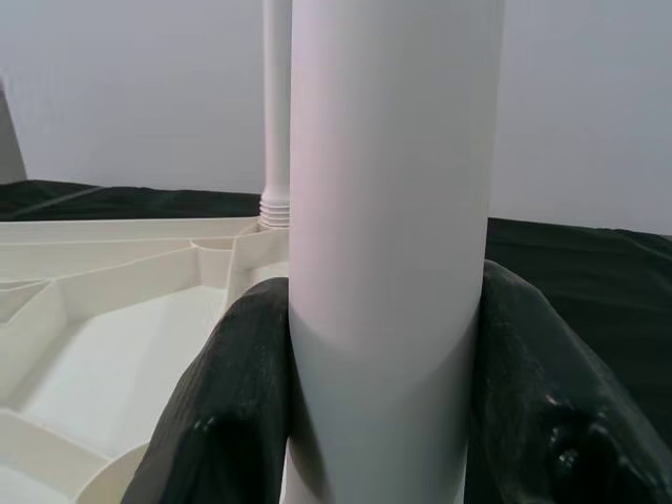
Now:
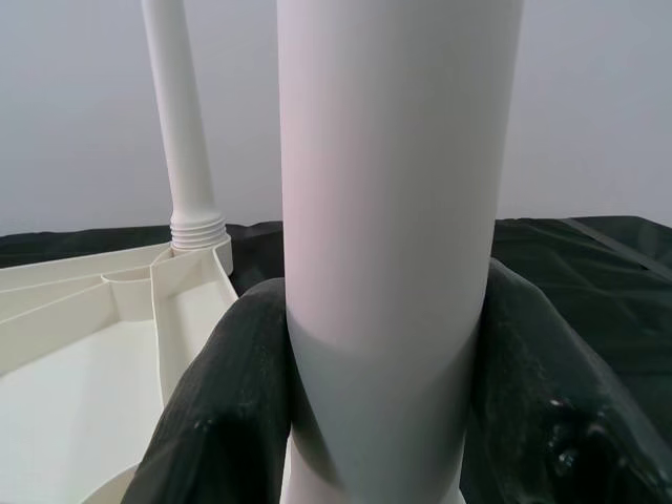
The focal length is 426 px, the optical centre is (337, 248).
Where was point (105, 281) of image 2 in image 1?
[193, 246]
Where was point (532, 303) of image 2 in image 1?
on the gripper
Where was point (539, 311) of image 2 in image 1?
on the gripper
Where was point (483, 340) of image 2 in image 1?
on the gripper
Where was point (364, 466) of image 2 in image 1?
moved
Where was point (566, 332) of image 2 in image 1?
on the gripper
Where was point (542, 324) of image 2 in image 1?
on the gripper
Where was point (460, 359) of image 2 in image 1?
on the gripper
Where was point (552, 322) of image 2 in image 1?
on the gripper
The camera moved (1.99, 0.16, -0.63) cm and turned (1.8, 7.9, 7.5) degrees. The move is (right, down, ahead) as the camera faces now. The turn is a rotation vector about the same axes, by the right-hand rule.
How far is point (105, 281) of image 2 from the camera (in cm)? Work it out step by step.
In image 1: (193, 246)
Lens distortion: small
With the camera's turn undone = (193, 246) rotated by (-1.8, -7.9, -7.5) degrees = (126, 284)
Shift in x = 126 − 105 = 21 px
Pixels from centre = 126 − 337 = -211 px
Depth = (focal length × move right − pixels from centre × move ahead) / shift = (426 × 1.99 − (-211) × (-0.63)) / 21 = (847.74 − 132.93) / 21 = 714.81 / 21 = 34.0 cm
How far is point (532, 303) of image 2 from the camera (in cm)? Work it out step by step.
In image 1: it moves with the camera, so can't triangulate
Depth by eye ≈ 6.8 cm
